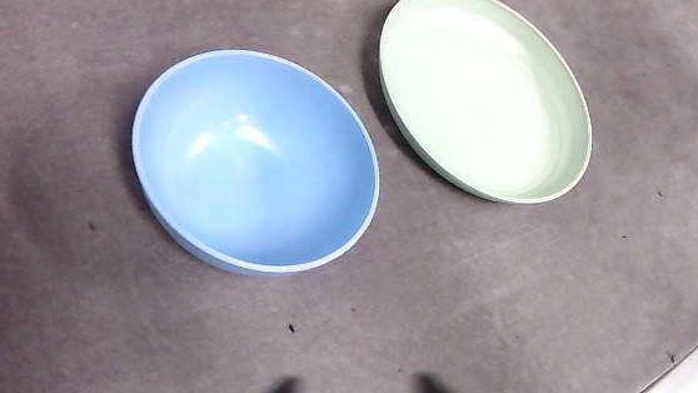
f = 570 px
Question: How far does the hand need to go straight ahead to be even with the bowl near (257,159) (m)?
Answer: 0.251m

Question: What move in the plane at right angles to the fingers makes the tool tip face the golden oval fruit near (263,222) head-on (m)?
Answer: I can't find the golden oval fruit in this picture.

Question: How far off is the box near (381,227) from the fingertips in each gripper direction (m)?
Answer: I can't find the box in this picture.

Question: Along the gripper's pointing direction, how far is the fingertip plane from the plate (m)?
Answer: 0.397m

